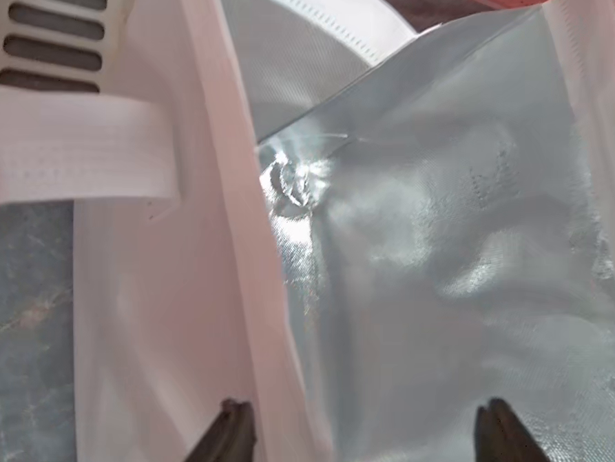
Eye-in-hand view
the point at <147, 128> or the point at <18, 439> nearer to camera The point at <147, 128>
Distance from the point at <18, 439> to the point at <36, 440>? 9 millimeters
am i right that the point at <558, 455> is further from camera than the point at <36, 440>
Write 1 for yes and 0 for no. 0
